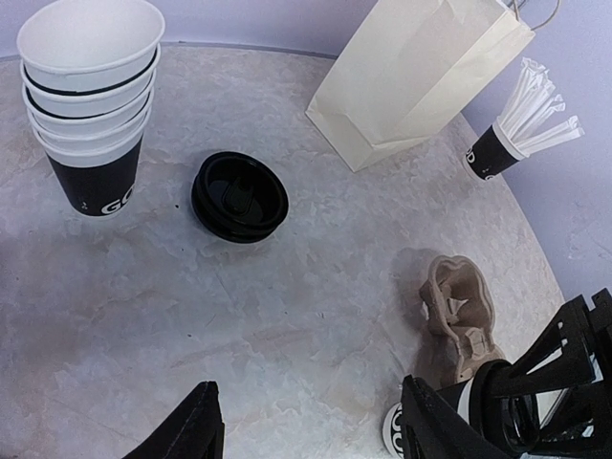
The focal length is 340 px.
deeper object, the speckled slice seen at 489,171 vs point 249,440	Not found
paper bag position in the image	416,72
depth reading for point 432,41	0.280 meters
